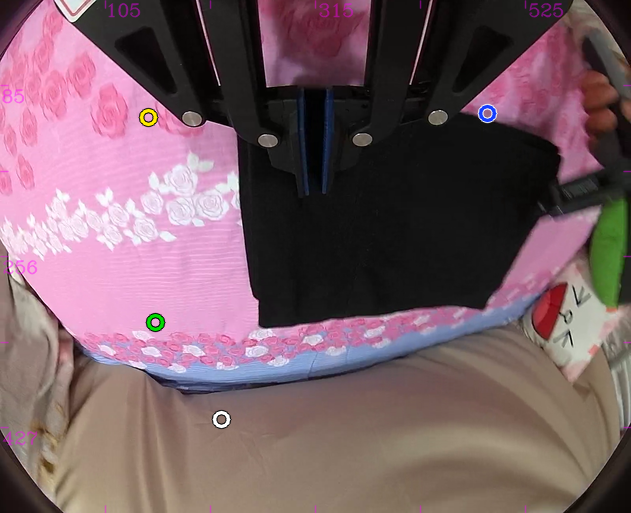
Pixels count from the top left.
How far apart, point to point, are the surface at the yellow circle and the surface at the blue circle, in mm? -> 249
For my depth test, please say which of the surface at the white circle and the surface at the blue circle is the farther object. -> surface at the white circle
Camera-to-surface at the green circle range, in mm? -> 266
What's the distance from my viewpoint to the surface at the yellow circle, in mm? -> 110
